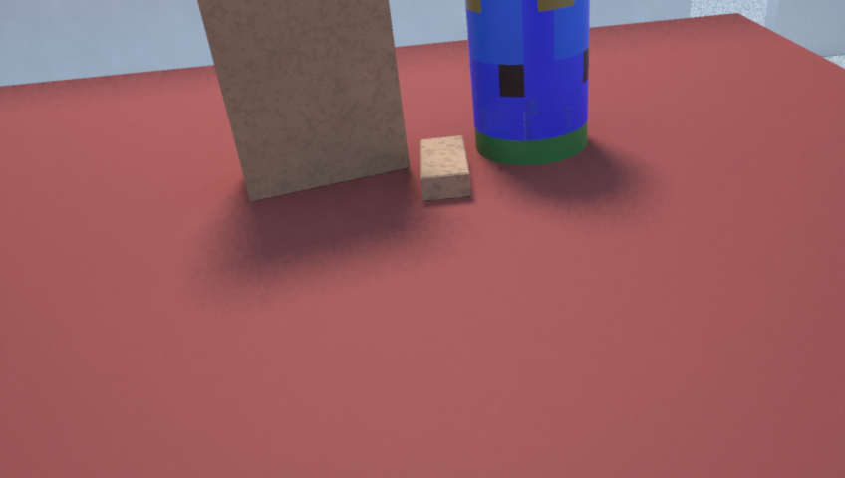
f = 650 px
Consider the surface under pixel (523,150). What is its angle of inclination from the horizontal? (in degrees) 90
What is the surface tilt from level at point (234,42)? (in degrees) 90
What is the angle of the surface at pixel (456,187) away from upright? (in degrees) 0
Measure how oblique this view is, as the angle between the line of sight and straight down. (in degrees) 61
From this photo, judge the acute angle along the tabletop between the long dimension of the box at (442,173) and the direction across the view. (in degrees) 90
